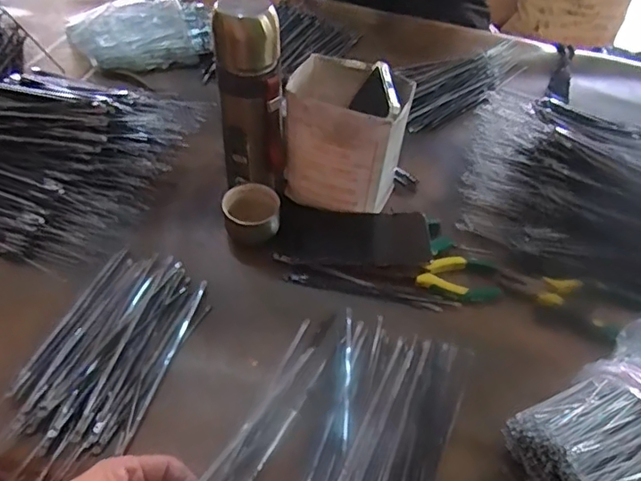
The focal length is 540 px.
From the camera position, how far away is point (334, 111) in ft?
1.770

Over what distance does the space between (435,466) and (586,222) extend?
32.5 cm

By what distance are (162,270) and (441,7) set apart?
791 millimetres

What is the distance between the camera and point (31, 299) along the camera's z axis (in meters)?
0.571

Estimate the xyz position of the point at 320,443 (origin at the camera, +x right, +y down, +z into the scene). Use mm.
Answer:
(0, 178, 473)

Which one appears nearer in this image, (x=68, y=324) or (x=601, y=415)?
(x=601, y=415)

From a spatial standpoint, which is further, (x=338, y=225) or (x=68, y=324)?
(x=338, y=225)

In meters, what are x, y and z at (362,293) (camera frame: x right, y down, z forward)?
(0.046, 0.058, 0.590)

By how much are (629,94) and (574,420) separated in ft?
2.113

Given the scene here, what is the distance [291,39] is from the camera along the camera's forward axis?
2.883ft

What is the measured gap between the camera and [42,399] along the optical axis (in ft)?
1.595

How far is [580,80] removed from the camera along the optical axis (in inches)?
34.01

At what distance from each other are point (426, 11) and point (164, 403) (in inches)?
34.99

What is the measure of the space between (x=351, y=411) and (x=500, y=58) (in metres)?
0.631

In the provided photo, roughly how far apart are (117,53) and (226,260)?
1.359 ft

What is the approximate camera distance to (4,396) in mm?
491

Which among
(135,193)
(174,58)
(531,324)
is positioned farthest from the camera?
(174,58)

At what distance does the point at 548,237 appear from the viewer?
2.009 ft

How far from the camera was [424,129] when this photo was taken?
2.574 ft

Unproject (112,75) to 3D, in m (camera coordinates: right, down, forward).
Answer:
(-0.315, -0.249, 0.822)

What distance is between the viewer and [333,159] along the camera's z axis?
1.934 ft

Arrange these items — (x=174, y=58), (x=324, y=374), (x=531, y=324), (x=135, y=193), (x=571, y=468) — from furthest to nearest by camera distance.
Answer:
(x=174, y=58) > (x=135, y=193) > (x=531, y=324) > (x=324, y=374) > (x=571, y=468)

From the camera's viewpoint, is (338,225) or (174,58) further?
(174,58)
